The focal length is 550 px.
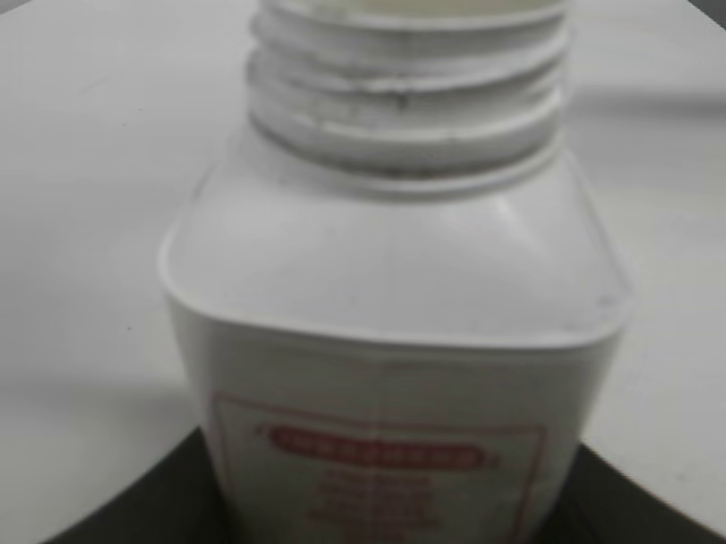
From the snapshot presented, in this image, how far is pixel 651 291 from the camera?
0.212 metres

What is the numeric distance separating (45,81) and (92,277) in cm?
16.1

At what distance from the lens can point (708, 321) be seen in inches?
7.89

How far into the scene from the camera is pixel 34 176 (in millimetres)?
245

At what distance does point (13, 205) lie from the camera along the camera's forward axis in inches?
9.03

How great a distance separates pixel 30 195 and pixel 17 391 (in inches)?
3.95

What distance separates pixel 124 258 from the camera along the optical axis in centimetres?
21.3

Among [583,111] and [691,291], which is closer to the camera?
[691,291]

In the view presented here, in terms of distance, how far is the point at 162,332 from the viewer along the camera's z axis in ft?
0.622

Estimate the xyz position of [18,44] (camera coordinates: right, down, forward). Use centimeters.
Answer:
(-20.4, -12.4, 32.9)

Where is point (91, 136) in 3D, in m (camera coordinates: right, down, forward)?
(-0.133, -0.058, 0.271)

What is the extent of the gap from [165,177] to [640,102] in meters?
0.273

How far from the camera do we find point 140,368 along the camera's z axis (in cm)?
17.7

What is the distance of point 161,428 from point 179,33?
11.50 inches

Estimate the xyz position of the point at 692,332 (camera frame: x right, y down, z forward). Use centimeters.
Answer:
(11.4, 2.7, 19.6)

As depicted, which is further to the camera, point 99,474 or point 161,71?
point 161,71

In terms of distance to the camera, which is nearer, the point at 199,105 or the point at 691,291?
the point at 691,291

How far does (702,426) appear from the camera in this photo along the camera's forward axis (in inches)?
6.63

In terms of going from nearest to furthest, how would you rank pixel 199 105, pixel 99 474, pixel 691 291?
pixel 99 474
pixel 691 291
pixel 199 105

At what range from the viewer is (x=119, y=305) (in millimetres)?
196

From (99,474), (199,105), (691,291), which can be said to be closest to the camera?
(99,474)

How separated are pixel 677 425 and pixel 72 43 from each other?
366mm

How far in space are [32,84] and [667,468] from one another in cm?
33.5
